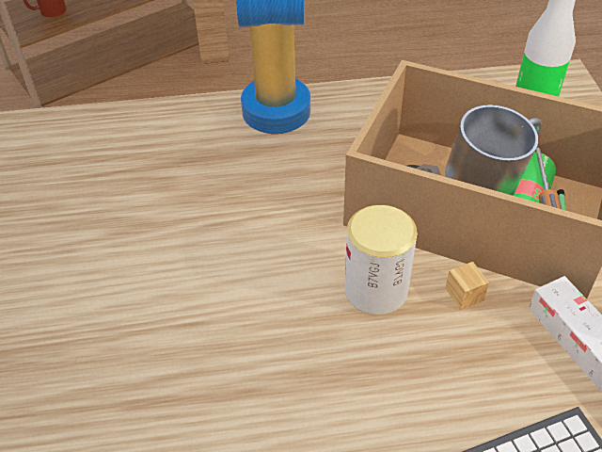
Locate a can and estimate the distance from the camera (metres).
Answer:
[379,259], 0.751 metres

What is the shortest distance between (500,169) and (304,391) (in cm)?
32.9

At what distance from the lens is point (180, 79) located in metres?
2.194

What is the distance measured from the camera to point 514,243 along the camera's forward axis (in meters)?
0.820

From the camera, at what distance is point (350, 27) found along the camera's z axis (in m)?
2.366

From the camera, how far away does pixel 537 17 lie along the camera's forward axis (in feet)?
7.836

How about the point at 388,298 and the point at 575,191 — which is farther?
the point at 575,191

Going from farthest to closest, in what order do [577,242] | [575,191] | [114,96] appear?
1. [114,96]
2. [575,191]
3. [577,242]

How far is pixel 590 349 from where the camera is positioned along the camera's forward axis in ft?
2.459

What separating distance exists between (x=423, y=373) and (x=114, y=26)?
195.8cm

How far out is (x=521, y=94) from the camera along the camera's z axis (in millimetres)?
906

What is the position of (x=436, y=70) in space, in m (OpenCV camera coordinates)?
(0.175, -0.201, 0.938)

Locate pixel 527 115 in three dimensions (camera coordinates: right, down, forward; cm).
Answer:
(28.7, -14.0, 92.4)

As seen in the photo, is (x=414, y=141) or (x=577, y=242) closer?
(x=577, y=242)

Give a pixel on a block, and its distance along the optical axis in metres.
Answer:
[467, 285], 0.810 metres

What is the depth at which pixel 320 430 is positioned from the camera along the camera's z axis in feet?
2.408

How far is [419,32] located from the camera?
7.682ft

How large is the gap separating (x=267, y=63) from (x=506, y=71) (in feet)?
1.308

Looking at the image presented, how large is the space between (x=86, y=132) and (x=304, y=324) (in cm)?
46.2
